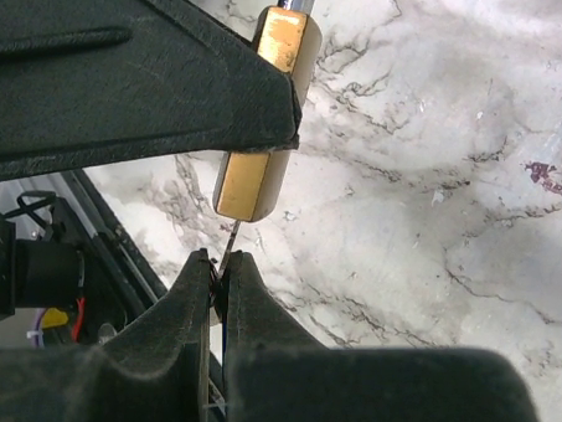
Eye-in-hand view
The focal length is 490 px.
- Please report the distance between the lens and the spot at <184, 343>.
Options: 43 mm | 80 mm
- 80 mm
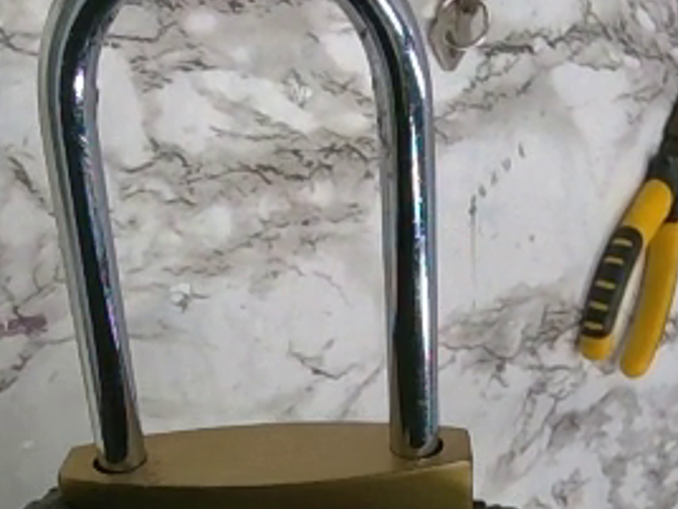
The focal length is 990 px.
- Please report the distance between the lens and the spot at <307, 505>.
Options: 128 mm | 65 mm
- 128 mm
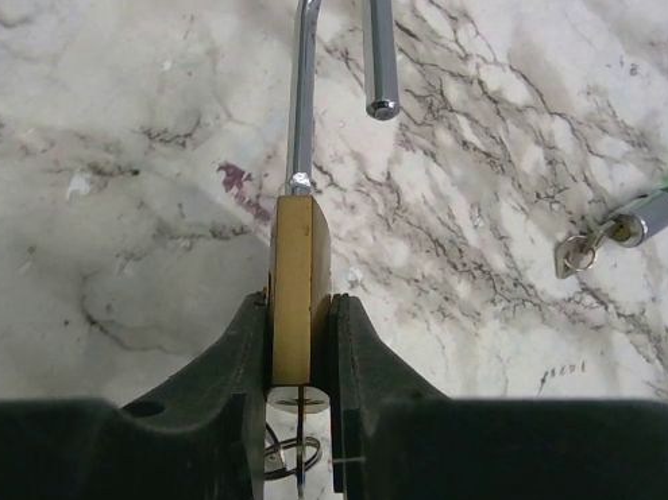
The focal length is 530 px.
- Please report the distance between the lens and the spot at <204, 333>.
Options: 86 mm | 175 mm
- 175 mm
